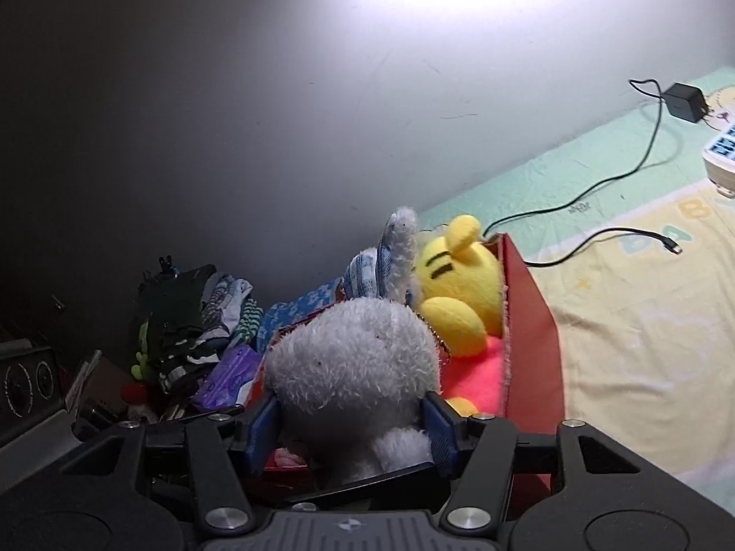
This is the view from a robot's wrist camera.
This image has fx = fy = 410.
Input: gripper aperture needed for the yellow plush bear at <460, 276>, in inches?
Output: 2.2 in
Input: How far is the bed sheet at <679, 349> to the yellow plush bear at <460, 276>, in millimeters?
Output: 209 mm
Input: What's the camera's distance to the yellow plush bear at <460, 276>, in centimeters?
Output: 27.2 cm
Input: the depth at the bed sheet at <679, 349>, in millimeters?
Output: 264 mm
